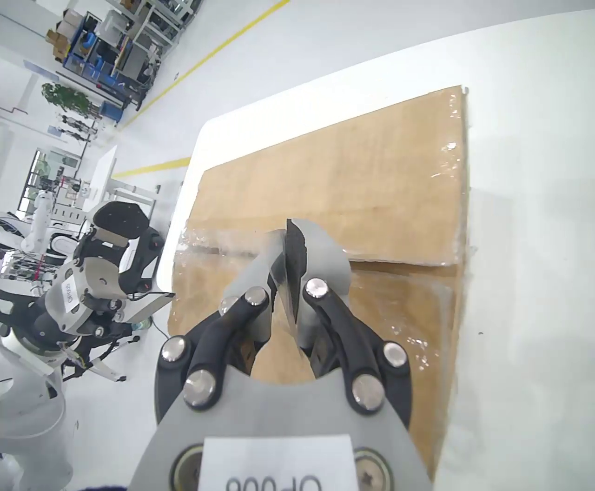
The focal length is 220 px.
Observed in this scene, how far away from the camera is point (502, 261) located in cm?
21.4

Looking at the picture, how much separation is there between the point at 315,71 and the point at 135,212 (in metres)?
1.54

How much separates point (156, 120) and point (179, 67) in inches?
33.93

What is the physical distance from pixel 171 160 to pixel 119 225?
2.65m

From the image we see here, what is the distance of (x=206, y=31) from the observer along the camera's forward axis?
2.79 metres

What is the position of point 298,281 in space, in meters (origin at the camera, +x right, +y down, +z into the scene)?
(0.005, 0.020, 0.103)

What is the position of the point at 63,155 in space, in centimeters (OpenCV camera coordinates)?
(-530.6, -198.8, 502.1)

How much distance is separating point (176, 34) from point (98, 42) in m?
1.59

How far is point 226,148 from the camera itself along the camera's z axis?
0.63 meters

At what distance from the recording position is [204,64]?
8.345 feet

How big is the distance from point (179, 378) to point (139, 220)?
25.8 cm

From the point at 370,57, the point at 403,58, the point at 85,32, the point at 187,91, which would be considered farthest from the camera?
the point at 85,32

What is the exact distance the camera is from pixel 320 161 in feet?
0.61

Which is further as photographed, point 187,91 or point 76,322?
point 187,91

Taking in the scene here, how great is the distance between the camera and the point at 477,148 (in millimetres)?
246

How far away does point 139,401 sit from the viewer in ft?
6.00

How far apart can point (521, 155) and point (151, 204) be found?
2882mm

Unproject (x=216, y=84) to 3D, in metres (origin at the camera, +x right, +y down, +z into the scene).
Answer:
(-0.709, -1.565, 2.203)

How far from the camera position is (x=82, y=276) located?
0.712ft

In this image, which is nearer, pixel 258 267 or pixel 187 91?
pixel 258 267

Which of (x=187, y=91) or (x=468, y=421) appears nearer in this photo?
(x=468, y=421)

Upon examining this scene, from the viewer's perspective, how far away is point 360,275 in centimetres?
14.5

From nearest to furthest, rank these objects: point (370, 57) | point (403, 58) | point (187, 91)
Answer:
point (403, 58) < point (370, 57) < point (187, 91)
